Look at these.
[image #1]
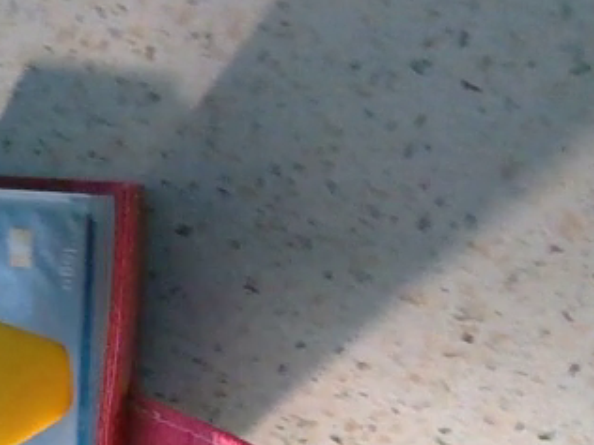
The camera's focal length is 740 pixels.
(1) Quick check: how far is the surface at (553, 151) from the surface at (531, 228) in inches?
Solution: 0.6 inches.
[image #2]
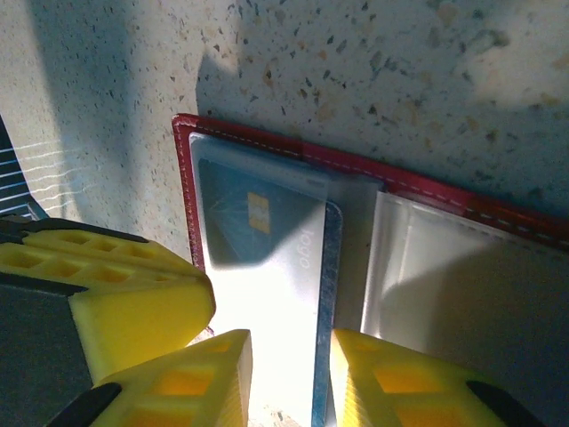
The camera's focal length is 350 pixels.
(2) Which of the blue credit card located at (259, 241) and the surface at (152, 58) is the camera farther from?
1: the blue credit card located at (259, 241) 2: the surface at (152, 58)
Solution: 2
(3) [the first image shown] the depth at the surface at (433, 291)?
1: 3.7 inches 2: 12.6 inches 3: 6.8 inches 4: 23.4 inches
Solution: 3
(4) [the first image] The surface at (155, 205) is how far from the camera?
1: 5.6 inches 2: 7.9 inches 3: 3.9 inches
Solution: 2
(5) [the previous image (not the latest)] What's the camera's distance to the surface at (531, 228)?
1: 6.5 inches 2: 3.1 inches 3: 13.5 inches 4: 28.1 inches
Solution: 1
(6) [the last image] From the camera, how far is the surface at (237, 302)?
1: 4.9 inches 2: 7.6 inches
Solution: 1
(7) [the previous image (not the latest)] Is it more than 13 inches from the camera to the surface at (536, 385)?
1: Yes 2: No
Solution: 2
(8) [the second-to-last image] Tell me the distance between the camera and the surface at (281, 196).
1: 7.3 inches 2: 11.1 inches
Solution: 1
